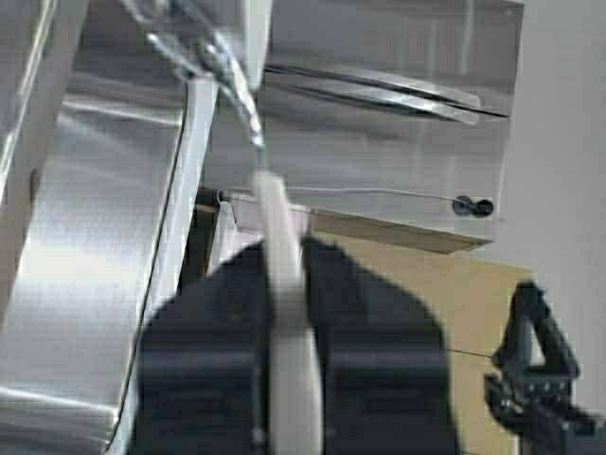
> What's the distance to the spot at pixel 472,17 from the camera position (feet)?
6.9 ft
> Which is farther out, the spot at pixel 564,216 or the spot at pixel 398,69?
the spot at pixel 564,216
> Could you figure out which of the spot at pixel 569,70 and the spot at pixel 466,128 is farther away?
the spot at pixel 569,70
> Work out which of the spot at pixel 374,63 and the spot at pixel 578,83 is closer to the camera.
the spot at pixel 374,63
> Now find how far the spot at pixel 578,83 is from the spot at pixel 374,63. (in feet)
3.9 ft
